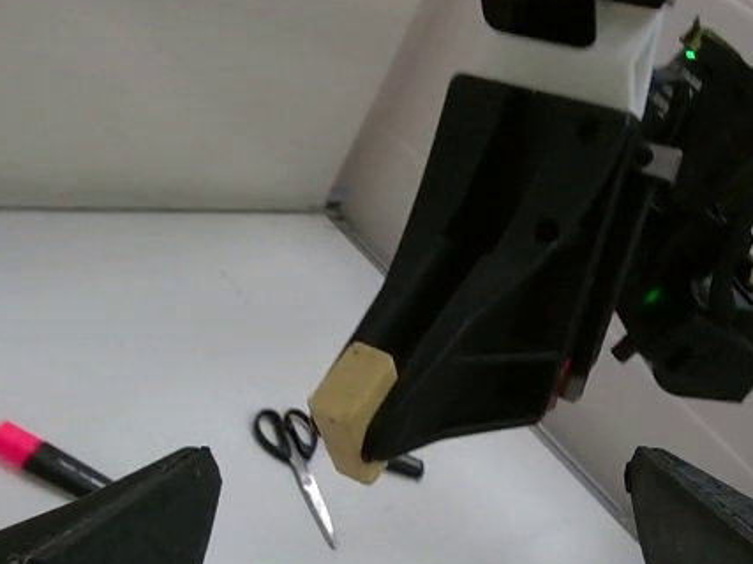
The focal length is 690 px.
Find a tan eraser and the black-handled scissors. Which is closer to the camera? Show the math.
Tan eraser: pixel (357, 385), depth ≈ 16.6 cm
Black-handled scissors: pixel (286, 436), depth ≈ 66.3 cm
Compare the depths: 16.6 < 66.3
Closer to the camera: tan eraser
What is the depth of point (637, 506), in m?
0.15
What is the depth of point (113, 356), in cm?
62.7
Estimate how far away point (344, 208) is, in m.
1.12
